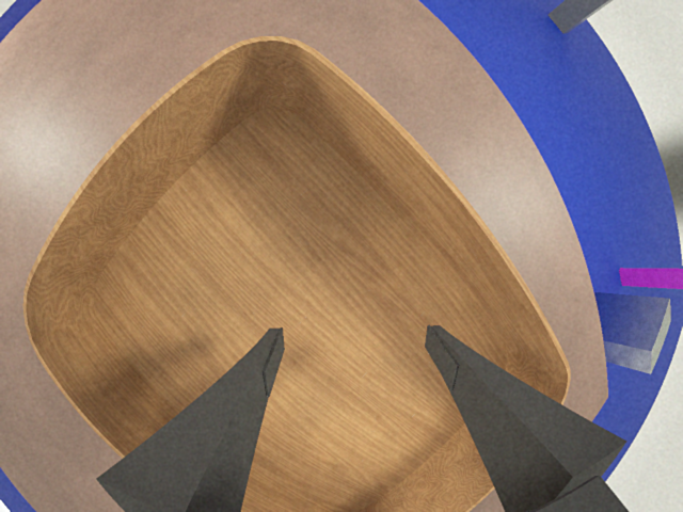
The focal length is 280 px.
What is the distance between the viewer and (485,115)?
0.197 m

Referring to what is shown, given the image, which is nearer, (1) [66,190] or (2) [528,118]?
(1) [66,190]

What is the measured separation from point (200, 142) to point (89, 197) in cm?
7.4

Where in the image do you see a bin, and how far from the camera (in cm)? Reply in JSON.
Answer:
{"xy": [303, 252], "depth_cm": 16.6}

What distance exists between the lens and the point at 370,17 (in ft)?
0.594

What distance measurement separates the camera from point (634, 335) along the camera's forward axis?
28.76 inches

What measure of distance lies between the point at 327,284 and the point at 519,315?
120 millimetres

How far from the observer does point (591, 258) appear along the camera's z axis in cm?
116.7

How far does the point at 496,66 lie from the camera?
1070 millimetres

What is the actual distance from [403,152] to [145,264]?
16.7cm

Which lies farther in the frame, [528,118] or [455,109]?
[528,118]

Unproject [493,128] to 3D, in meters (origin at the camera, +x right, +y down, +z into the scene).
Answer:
(0.133, -0.112, 0.198)

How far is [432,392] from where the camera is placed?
180 millimetres

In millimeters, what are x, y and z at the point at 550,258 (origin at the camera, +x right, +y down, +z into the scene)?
(196, 2, 207)

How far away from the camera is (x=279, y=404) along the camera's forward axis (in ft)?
0.528

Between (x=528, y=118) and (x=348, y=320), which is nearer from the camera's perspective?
(x=348, y=320)

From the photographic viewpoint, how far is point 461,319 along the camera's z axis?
0.184 m

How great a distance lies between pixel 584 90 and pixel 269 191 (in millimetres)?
2547
